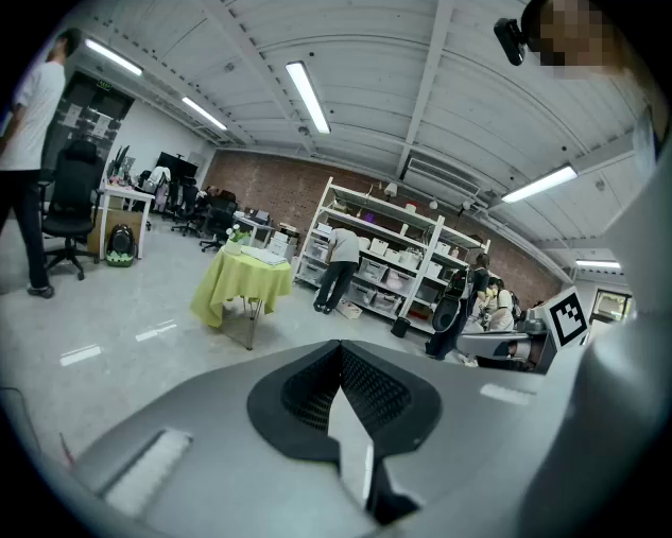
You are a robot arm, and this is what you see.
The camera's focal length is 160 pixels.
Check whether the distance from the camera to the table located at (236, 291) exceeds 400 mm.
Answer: yep
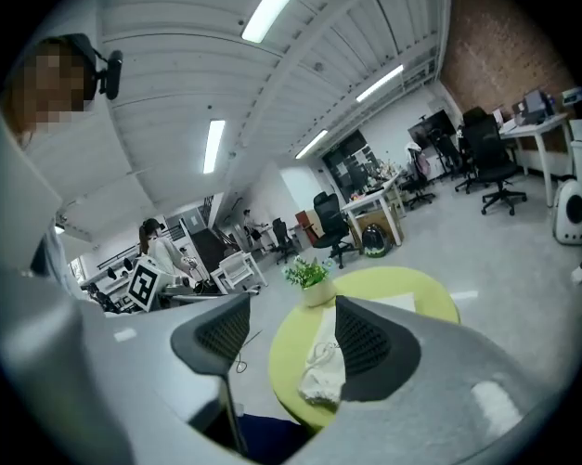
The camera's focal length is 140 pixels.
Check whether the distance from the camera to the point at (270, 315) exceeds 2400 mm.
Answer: nope
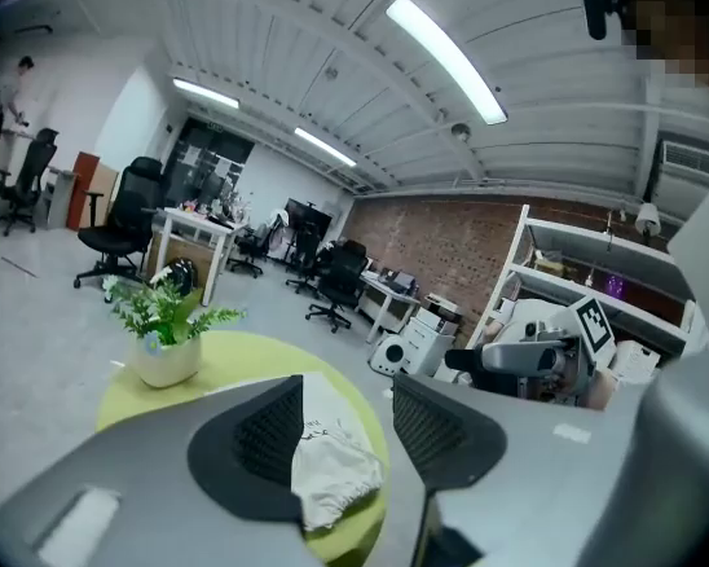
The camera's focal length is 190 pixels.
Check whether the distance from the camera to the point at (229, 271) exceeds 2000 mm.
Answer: yep
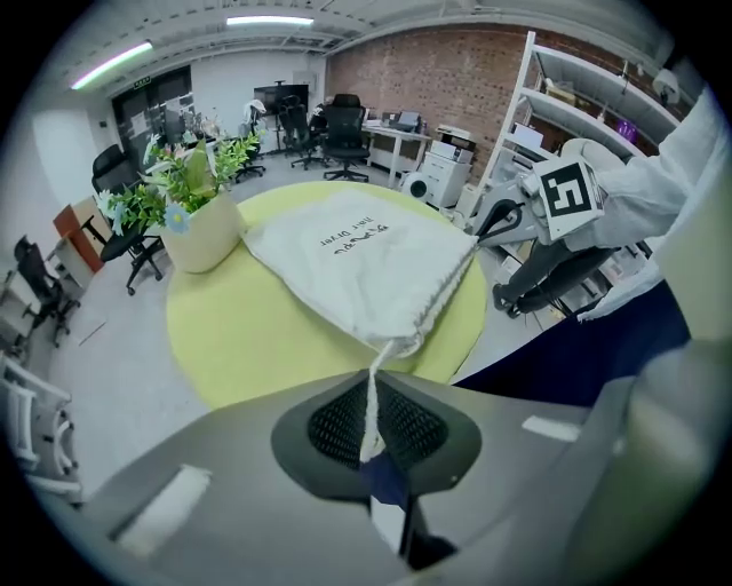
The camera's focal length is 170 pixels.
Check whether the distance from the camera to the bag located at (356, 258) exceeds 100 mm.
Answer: yep
